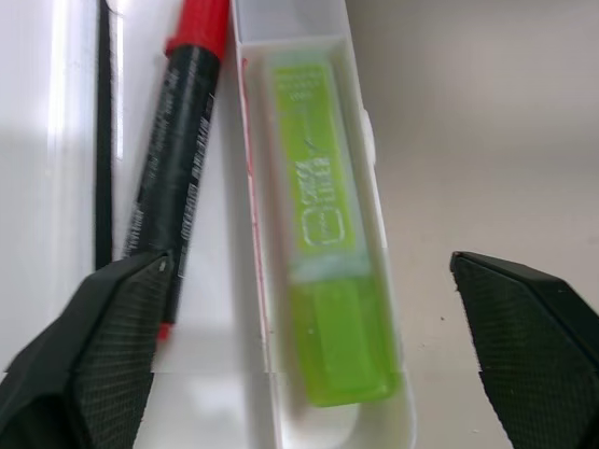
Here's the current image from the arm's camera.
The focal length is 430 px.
Compared with pixel (154, 325), is the matte black red marker @ (175, 145) farther from the camera? Return a boolean.

True

Compared with the translucent green marker @ (324, 241), is pixel (166, 14) farther from the camera? Return a boolean.

True

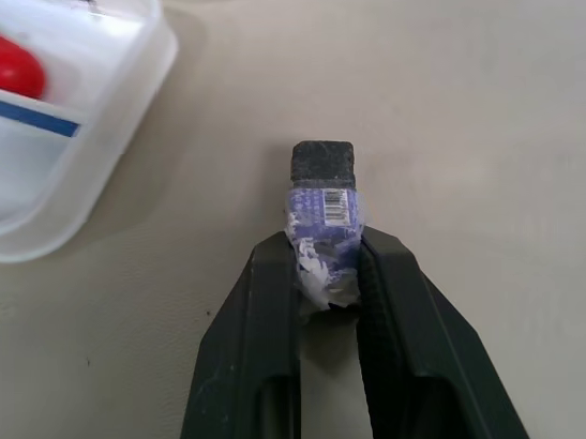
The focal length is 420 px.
Compared with pixel (242, 172), is the small eraser @ (322, 207) farther from the camera? Return a boolean.

False

Compared with pixel (364, 220), is pixel (374, 410) farther from the camera? Return a boolean.

False

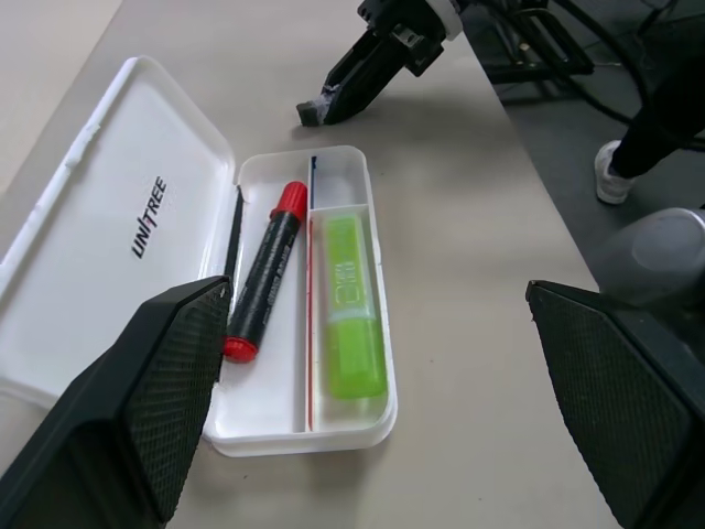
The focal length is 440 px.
Compared with pixel (666, 224), is pixel (387, 450) farther from the camera? Return a boolean.

False

Compared with the red marker @ (262, 274), is pixel (523, 173) farther from the camera? Return a boolean.

True

